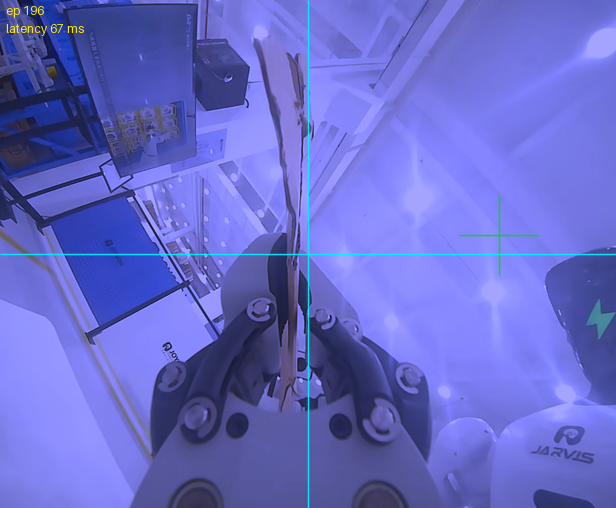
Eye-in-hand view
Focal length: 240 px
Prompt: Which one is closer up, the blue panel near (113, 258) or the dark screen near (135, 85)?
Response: The dark screen

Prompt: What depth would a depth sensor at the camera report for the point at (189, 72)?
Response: 1.81 m

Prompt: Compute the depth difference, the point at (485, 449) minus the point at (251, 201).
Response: -5.34 m

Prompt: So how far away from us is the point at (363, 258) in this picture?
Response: 5.30 m

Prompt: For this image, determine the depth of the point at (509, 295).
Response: 3.70 m

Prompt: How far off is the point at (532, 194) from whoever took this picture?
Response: 3.27 m

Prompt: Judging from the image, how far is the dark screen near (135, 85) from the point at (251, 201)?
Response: 4.13 m

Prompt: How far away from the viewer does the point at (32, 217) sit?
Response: 2.34 m

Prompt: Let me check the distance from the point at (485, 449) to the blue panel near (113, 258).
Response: 3.47 m

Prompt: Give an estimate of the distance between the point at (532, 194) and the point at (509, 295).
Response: 1.49 m

